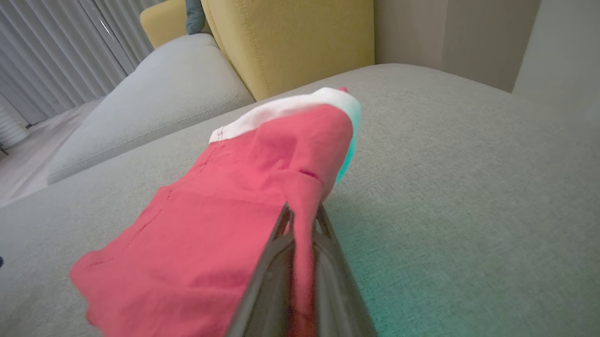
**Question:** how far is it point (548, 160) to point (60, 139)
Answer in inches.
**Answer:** 118.4 in.

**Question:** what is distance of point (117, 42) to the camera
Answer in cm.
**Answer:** 278.9 cm.

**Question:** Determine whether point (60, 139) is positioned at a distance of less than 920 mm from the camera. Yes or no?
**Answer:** No.

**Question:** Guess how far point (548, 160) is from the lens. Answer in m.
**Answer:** 0.176 m.

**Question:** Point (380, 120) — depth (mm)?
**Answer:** 263 mm.

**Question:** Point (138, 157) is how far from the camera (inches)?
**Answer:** 13.2 in.

